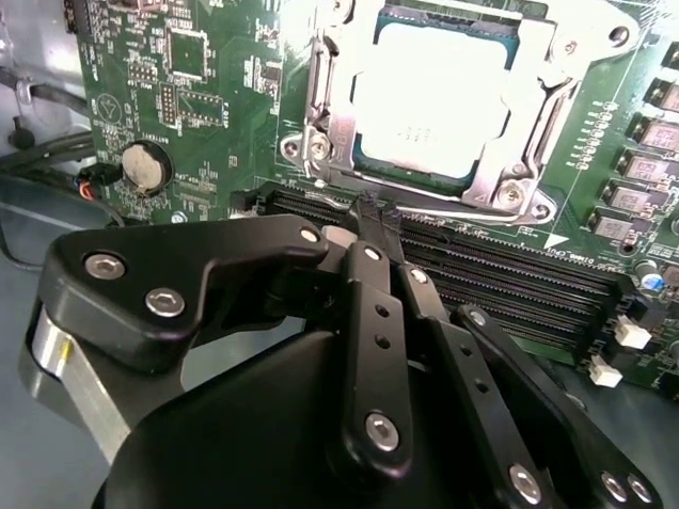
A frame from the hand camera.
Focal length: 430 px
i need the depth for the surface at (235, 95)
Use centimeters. 16.0 centimeters
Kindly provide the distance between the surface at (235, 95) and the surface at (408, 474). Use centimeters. 14.3 centimeters
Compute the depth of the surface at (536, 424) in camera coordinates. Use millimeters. 94 millimeters
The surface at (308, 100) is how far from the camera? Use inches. 5.9 inches
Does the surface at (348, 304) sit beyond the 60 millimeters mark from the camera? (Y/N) Y
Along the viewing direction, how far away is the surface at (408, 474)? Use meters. 0.066 meters
